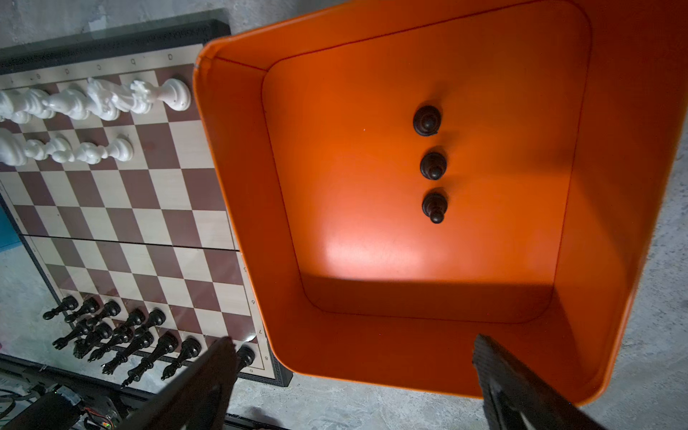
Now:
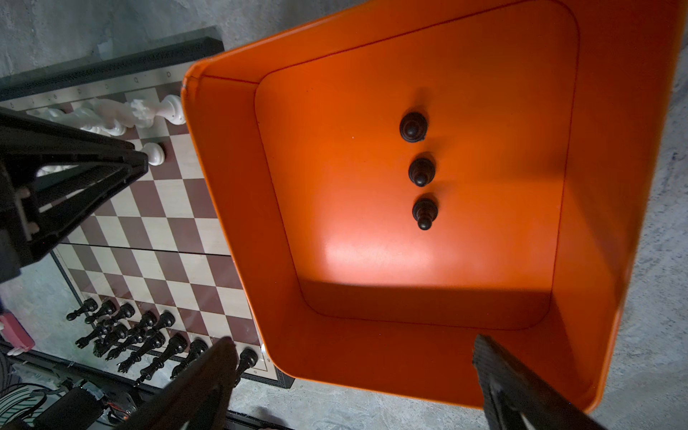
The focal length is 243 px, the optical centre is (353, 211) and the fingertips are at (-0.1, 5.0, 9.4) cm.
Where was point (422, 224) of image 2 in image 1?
[434, 217]
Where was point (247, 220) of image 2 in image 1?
[254, 211]
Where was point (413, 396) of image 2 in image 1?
[415, 389]
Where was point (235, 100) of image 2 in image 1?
[244, 86]
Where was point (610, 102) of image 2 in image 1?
[624, 99]
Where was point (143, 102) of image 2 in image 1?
[144, 84]
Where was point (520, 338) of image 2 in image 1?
[521, 331]
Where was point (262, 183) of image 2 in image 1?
[267, 173]
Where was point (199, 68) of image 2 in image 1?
[213, 49]
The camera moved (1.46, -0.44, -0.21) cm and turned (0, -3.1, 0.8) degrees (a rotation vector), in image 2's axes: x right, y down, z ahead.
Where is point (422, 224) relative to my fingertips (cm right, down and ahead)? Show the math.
Match in image 1: (434, 217)
Lens distortion: small
Corrected for the turn = (434, 217) rotated by (0, 3.1, -0.8) degrees = (449, 216)
Parallax in x = 449 - 422 = 27 px
Pixels from centre = 449 - 353 = 96 px
Depth = (focal length × move right - pixels from centre × move ahead) / parallax = (243 × 1.46 - 96 × (-0.21)) / 27 = (354.78 - (-20.16)) / 27 = 374.94 / 27 = 13.9 cm
Right of the camera = (x - centre x) × depth / focal length = (422 - 353) × 13.9 / 243 = 3.9 cm
Down from the camera = (y - centre y) × depth / focal length = (224 - 211) × 13.9 / 243 = 0.7 cm
From the fingertips = (right, down, depth) - fingertips = (3.9, 0.7, 13.9) - (-0.1, 5.0, 9.4) = (4.0, -4.3, 4.5) cm
If I closed now, would that point be between the fingertips? no
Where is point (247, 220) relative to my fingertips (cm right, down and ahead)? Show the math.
Match in image 1: (254, 211)
Lens distortion: small
Corrected for the turn = (254, 211) rotated by (0, 3.1, -0.8) degrees = (269, 212)
Parallax in x = 269 - 247 = 22 px
Pixels from centre = 269 - 353 = -84 px
Depth = (focal length × move right - pixels from centre × move ahead) / parallax = (243 × 1.46 - (-84) × (-0.21)) / 22 = (354.78 - 17.64) / 22 = 337.14 / 22 = 15.3 cm
Right of the camera = (x - centre x) × depth / focal length = (247 - 353) × 15.3 / 243 = -6.7 cm
Down from the camera = (y - centre y) × depth / focal length = (220 - 211) × 15.3 / 243 = 0.6 cm
From the fingertips = (right, down, depth) - fingertips = (-6.7, 0.6, 15.3) - (-0.1, 5.0, 9.4) = (-6.6, -4.4, 5.9) cm
If I closed now, would that point be between the fingertips? no
